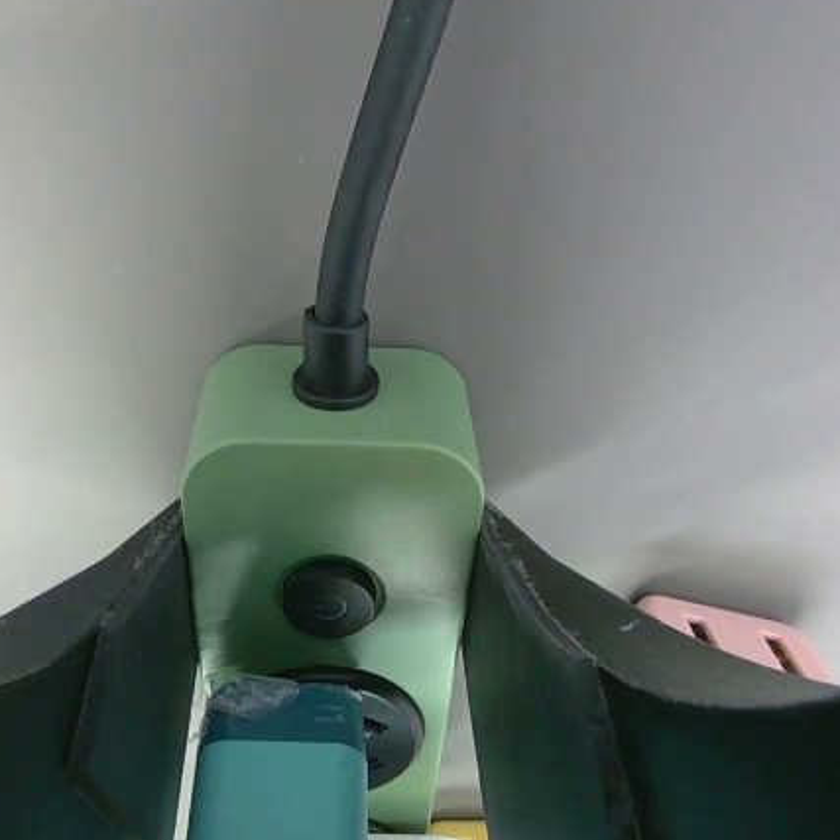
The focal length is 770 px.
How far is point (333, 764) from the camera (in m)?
0.12
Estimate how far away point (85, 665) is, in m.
0.08
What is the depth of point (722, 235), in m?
0.12
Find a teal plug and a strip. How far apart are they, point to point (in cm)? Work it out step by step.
Teal plug: at (288, 787), depth ≈ 11.3 cm
Strip: at (333, 465), depth ≈ 10.9 cm
Gap across the image ≈ 4.8 cm
Depth gap = 11.3 − 10.9 = 0.4 cm
Total distance = √(gap across the image² + depth gap²) = √(4.8² + 0.4²) = 4.8 cm
